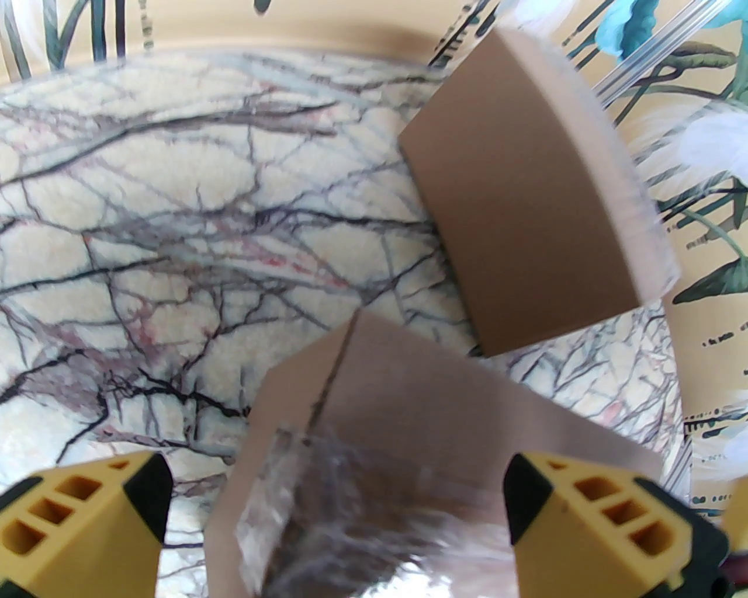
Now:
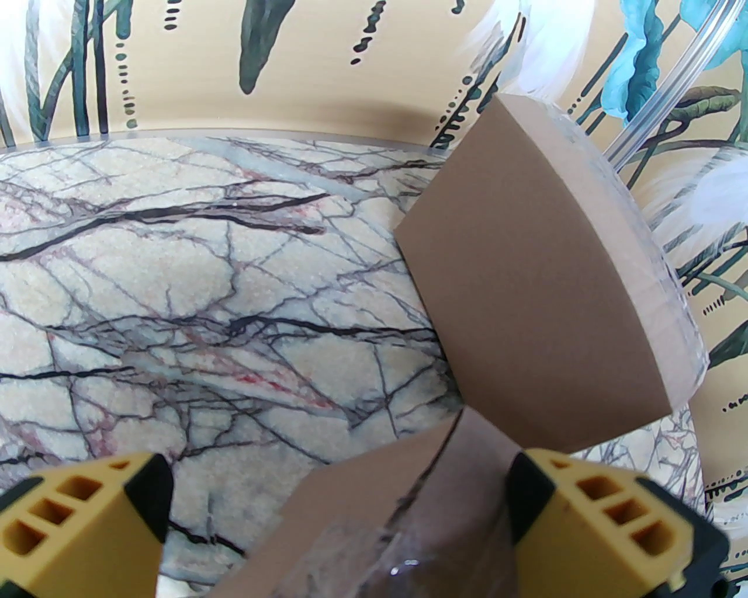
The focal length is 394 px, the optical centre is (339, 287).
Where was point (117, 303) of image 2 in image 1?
[151, 202]
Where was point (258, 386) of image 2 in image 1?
[282, 269]
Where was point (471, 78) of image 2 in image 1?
[470, 7]
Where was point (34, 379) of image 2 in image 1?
[73, 280]
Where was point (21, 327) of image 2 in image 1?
[56, 234]
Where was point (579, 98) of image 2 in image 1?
[575, 33]
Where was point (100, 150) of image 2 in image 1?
[121, 70]
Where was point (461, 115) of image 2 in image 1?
[460, 39]
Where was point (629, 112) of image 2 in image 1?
[623, 51]
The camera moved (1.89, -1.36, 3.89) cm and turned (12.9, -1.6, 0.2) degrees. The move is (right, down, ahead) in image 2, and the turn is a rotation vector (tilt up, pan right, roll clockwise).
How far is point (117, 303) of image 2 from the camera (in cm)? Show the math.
In image 1: (151, 202)
Lens distortion: too large to triangulate
Depth ≈ 24.1 cm
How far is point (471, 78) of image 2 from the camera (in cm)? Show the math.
In image 1: (470, 7)
Lens distortion: too large to triangulate
Depth ≈ 40.1 cm
